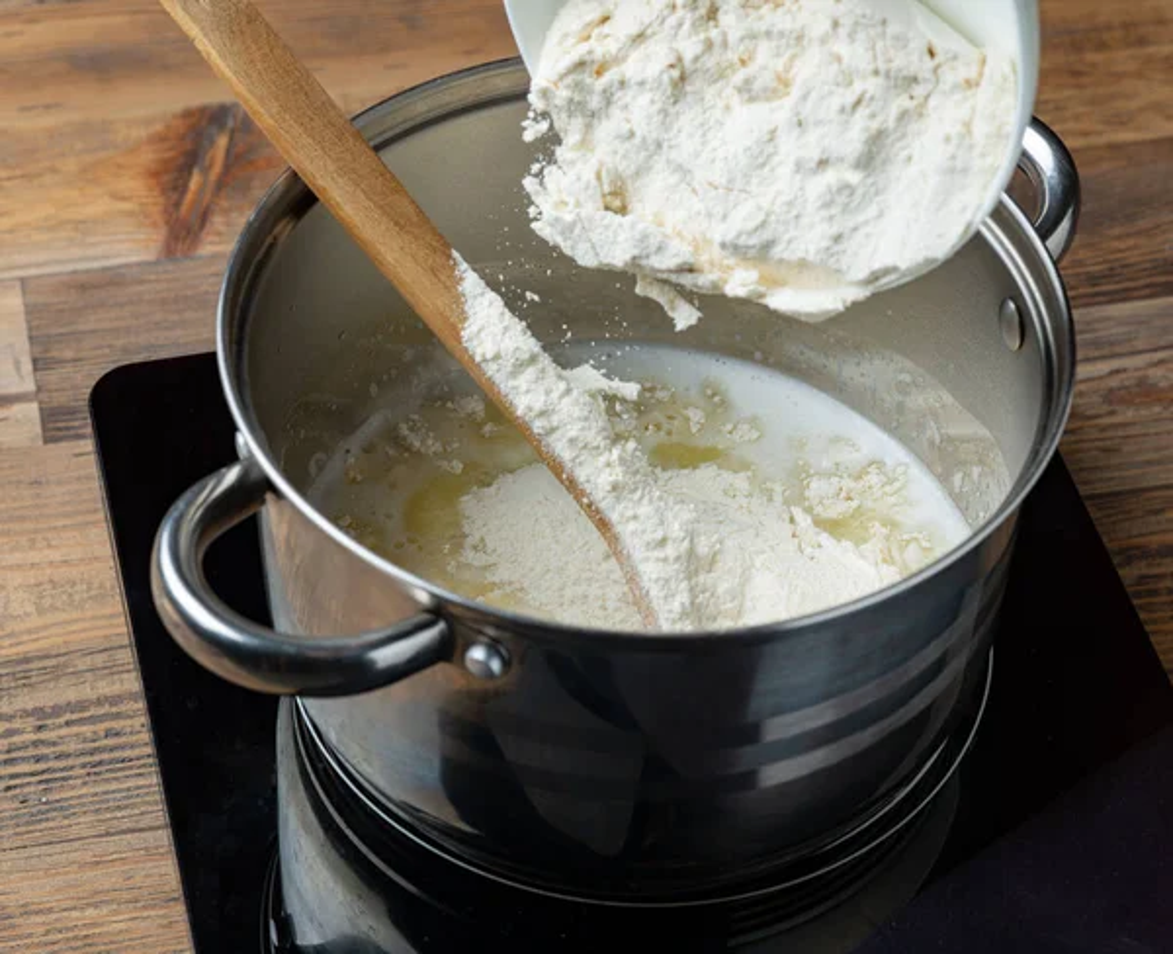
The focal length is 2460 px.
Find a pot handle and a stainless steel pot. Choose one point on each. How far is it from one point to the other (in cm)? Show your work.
Pot handle: at (253, 640), depth ≈ 63.4 cm
Stainless steel pot: at (577, 694), depth ≈ 65.6 cm
Offset in the image plane ≈ 8.5 cm
Depth offset = 65.6 - 63.4 = 2.2 cm
Total distance = √(offset in the image plane² + depth offset²) = √(8.5² + 2.2²) = 8.8 cm
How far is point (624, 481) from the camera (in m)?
0.763
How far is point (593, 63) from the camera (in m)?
0.735
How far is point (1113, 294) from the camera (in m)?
0.949
